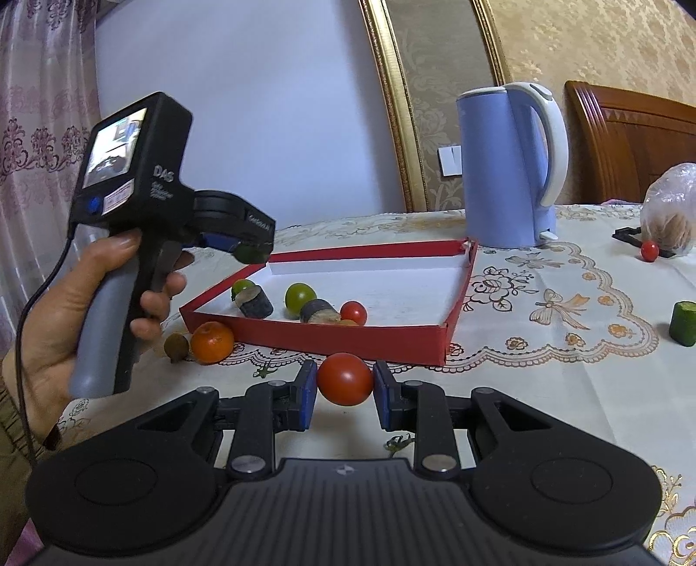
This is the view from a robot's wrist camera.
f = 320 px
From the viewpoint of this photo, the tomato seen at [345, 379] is 12.7 cm away.
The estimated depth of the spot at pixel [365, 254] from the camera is 43.4 cm.
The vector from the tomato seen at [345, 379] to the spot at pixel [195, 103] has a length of 130.5 cm.
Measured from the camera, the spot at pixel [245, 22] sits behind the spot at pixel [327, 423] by 66.5 cm.
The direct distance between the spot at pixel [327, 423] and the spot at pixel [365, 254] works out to 27.2 cm.
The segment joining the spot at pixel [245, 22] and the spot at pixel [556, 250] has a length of 124.7 cm.
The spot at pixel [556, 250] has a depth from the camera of 37.4 cm.
